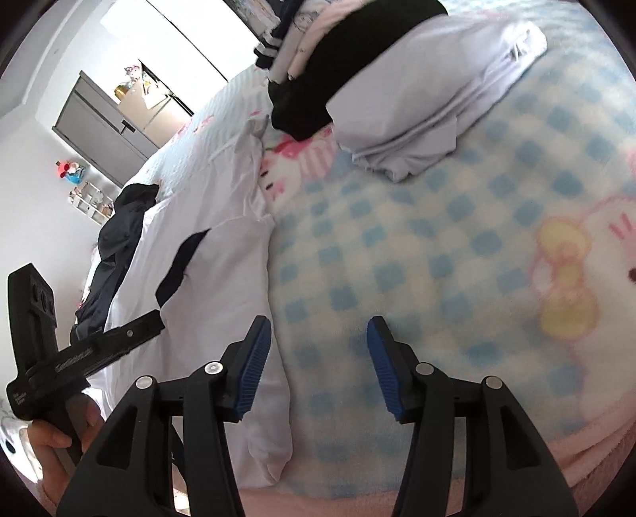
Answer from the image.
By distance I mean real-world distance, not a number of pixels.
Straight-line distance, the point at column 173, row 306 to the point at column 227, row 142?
34.7 cm

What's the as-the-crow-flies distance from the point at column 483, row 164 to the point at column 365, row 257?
9.5 cm

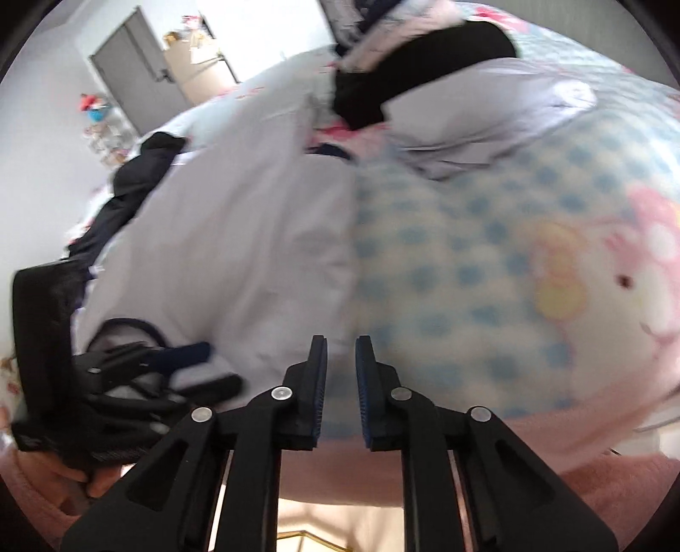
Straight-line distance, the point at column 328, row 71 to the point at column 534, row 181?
72.3 cm

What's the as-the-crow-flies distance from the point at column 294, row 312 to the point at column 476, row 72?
28.0 cm

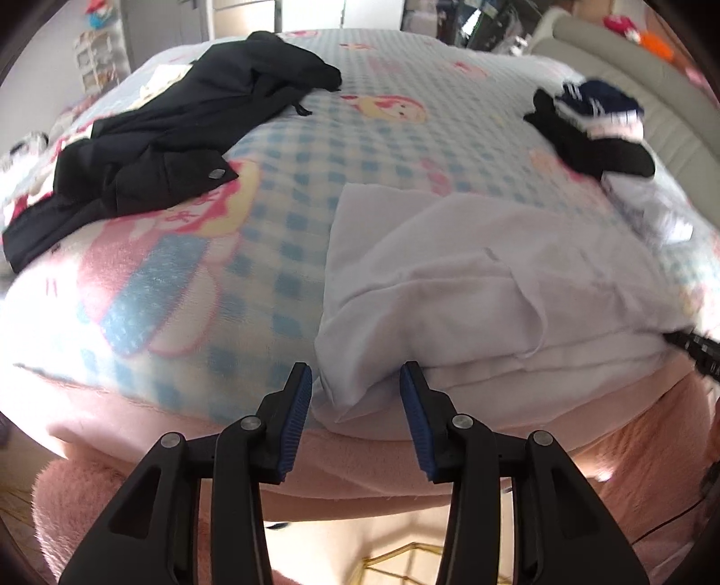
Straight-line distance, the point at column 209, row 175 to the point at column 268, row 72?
23.9 cm

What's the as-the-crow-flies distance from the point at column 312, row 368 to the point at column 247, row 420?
6.2 cm

